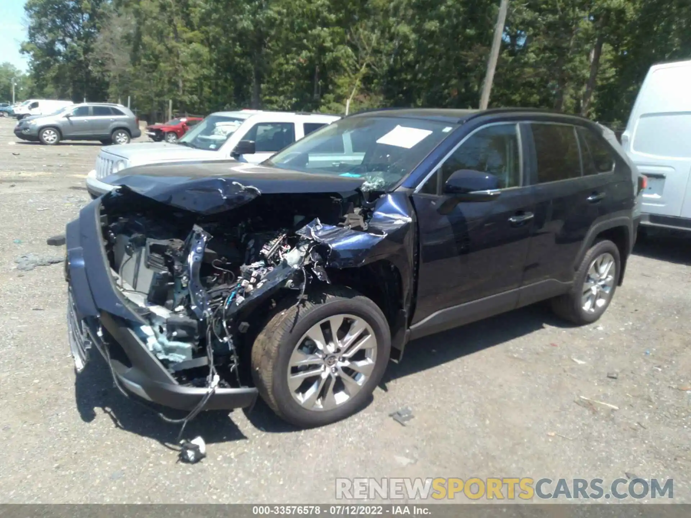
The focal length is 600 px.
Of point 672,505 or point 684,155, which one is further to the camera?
point 684,155

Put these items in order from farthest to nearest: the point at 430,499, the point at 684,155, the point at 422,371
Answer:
the point at 684,155 > the point at 422,371 > the point at 430,499

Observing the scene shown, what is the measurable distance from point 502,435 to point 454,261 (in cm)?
114

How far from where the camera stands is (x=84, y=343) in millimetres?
3311

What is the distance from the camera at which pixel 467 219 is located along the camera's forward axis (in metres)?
4.03

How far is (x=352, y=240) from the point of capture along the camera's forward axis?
340 cm

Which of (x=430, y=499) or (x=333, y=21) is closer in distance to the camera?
(x=430, y=499)

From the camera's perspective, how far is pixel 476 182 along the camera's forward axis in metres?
3.78

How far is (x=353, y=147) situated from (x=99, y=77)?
2567 inches

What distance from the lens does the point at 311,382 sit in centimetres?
357

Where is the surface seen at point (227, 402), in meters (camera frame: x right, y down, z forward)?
(-0.62, 0.76, 3.16)

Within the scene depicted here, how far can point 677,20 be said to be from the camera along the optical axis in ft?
60.1

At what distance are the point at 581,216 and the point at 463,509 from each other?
2.83 meters

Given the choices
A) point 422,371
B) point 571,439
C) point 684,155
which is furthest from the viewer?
point 684,155

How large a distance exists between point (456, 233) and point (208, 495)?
2187 mm

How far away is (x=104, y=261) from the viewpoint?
3379mm

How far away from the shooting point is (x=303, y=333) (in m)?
3.35

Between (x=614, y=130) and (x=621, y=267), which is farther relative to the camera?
(x=614, y=130)

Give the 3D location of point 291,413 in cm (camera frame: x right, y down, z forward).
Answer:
(-31, 88, 342)

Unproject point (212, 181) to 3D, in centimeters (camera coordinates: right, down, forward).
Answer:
(-76, -44, 341)

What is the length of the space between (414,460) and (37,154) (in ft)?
67.1

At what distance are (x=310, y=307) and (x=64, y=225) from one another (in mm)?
6376

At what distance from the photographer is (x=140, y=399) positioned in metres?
3.27
